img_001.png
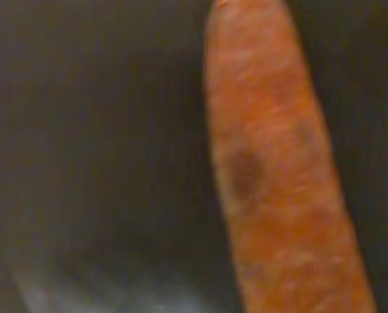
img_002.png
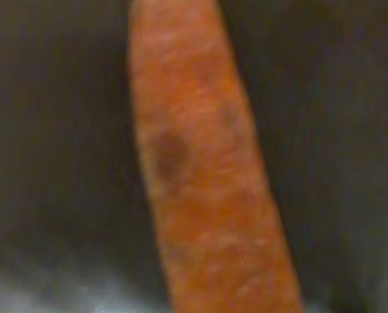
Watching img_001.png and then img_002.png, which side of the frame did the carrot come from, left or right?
Right.
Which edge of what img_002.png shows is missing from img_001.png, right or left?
Right.
